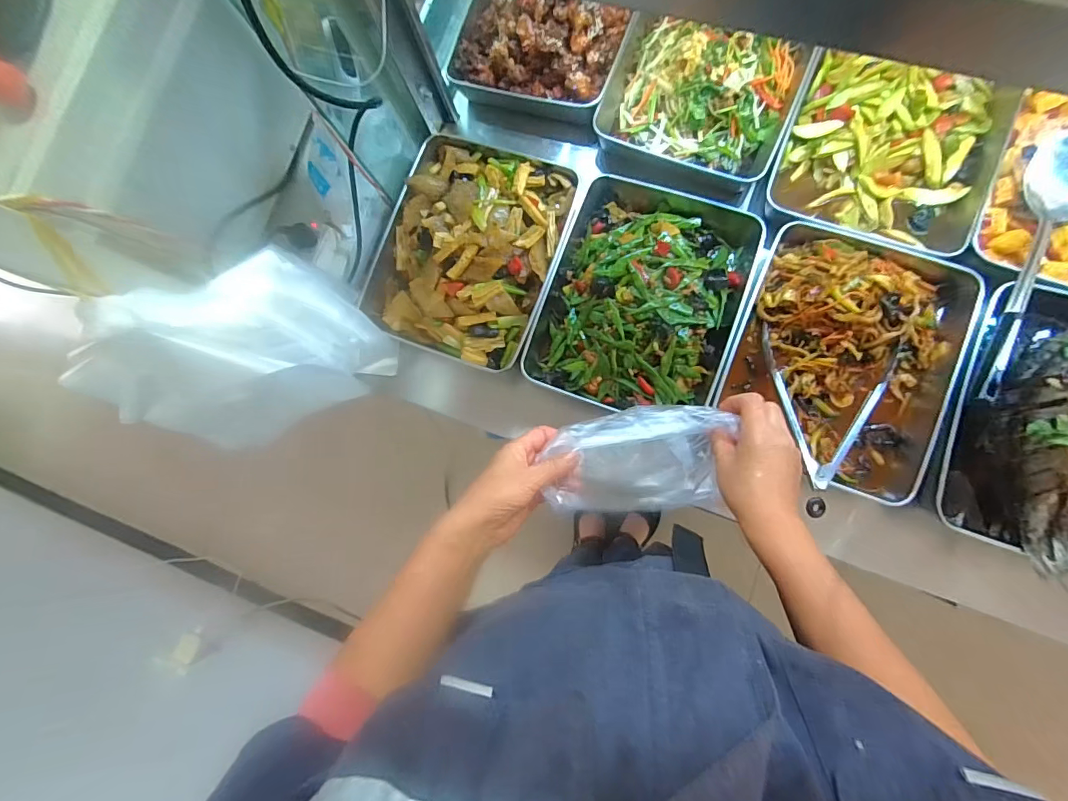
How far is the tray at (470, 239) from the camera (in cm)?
65.0
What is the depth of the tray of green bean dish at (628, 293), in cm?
61.9
